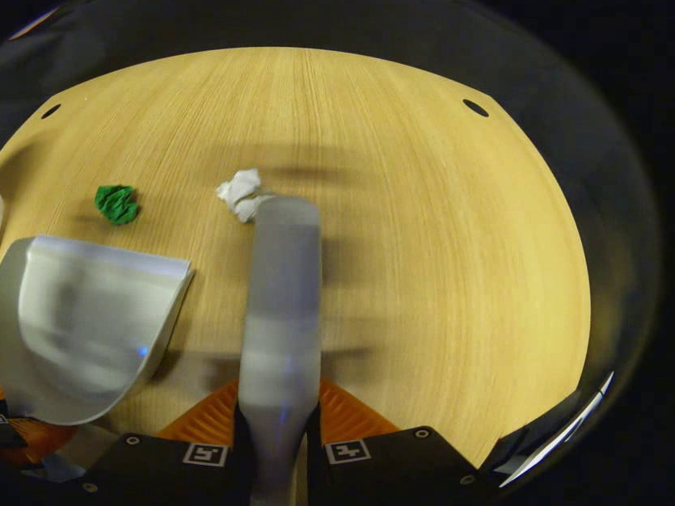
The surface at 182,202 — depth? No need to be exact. That's 167 mm.
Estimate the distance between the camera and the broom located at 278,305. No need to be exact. Estimated at 107 mm.
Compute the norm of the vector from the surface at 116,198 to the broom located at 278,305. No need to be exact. I get 172 mm.
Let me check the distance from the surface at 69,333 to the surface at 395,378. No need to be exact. 257 mm or so.
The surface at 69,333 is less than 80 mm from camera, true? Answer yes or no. No
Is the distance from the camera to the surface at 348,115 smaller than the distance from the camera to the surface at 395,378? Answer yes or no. No
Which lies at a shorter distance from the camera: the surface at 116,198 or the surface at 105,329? The surface at 105,329 is the nearer one.
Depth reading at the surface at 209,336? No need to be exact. Roughly 144 mm.
